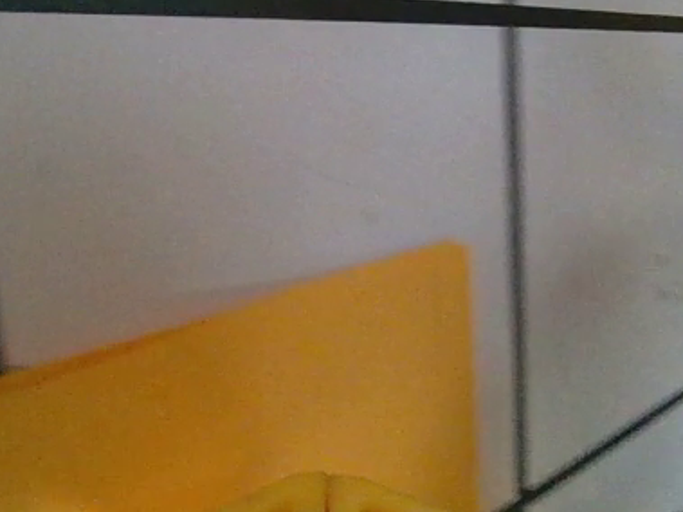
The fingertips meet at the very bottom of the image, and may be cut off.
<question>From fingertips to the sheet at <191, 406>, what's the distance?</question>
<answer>Roughly 22 millimeters.</answer>
